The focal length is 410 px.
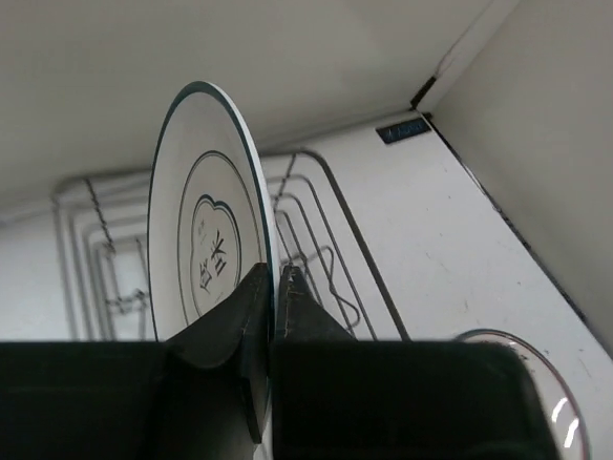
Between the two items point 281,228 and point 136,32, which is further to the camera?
point 281,228

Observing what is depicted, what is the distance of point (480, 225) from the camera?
2.018 ft

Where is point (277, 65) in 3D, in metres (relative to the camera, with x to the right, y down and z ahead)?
(-0.031, -0.178, 0.443)

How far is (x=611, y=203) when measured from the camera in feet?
1.91

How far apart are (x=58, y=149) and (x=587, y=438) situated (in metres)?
0.67

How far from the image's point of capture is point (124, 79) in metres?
0.35

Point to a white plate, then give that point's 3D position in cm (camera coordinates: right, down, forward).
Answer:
(211,236), at (-3.9, 0.3, 16.9)

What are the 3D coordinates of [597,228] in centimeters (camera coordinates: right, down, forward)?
(42.2, -0.2, 60.5)

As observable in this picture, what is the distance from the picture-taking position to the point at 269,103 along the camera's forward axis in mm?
493

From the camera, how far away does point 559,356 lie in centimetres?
55.0

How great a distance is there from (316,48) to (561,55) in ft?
1.16

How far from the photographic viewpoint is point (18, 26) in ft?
0.87

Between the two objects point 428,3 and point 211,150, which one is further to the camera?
point 428,3

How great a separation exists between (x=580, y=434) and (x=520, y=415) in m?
0.61

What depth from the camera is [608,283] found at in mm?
621

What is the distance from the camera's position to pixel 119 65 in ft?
1.10

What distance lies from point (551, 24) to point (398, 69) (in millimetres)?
207

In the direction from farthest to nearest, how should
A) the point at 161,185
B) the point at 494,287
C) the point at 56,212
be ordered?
1. the point at 494,287
2. the point at 56,212
3. the point at 161,185
